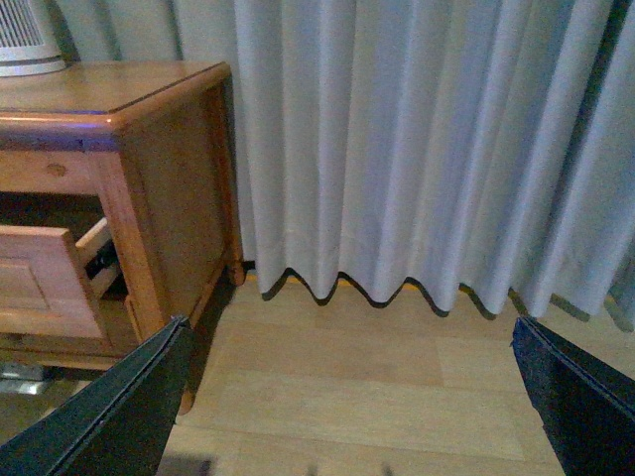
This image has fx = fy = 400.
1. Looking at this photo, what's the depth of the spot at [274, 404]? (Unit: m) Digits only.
0.704
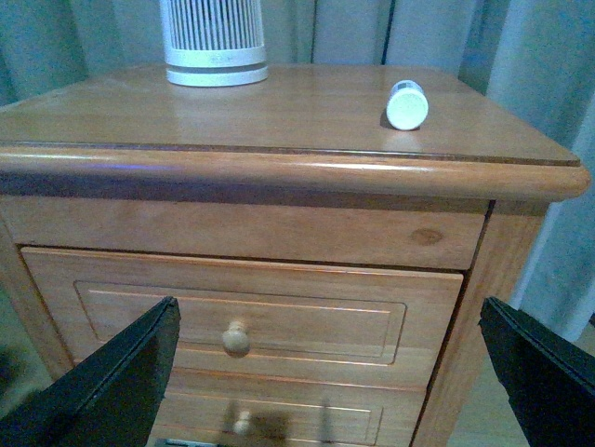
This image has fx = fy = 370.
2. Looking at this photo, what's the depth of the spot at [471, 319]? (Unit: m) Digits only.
0.305
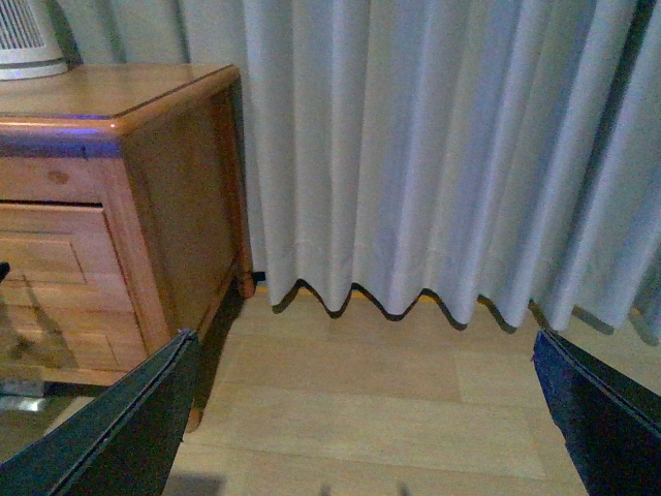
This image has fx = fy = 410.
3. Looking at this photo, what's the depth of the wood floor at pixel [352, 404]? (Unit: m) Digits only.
0.733
